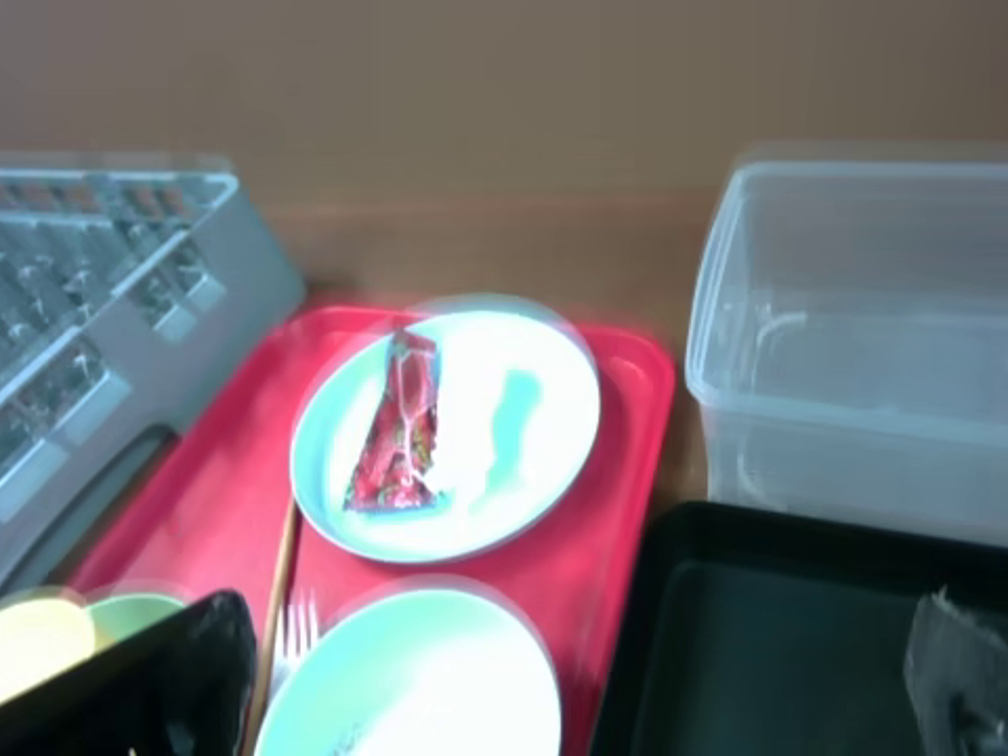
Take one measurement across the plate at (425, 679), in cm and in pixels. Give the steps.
Physical span ≈ 10.6 cm
Edge pixels: (297, 671), (551, 671)
Span in pixels = 551 - 297 = 254 px
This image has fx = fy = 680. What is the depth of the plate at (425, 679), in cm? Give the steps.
Distance from the camera = focal length * physical span / span in pixels = 680 * 10.6 / 254 = 28.4 cm
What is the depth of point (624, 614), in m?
0.296
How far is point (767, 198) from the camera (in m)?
0.387
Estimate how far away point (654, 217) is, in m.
0.547
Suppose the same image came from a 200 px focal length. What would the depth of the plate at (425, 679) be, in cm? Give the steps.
Distance from the camera = focal length * physical span / span in pixels = 200 * 10.6 / 254 = 8.3 cm
